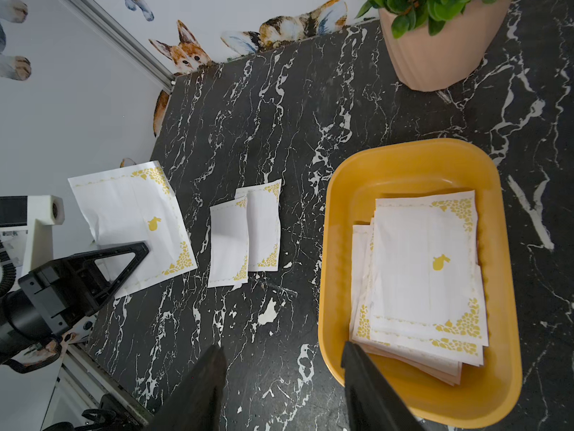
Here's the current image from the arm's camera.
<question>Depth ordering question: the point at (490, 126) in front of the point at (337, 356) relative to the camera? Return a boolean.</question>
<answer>false</answer>
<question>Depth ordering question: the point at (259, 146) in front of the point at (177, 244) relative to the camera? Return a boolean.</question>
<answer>false</answer>
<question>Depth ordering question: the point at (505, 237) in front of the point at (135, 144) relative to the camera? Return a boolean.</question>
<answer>true</answer>
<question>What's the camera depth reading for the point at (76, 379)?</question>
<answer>55.0 centimeters</answer>
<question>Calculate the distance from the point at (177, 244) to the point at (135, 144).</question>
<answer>51.2 centimeters</answer>
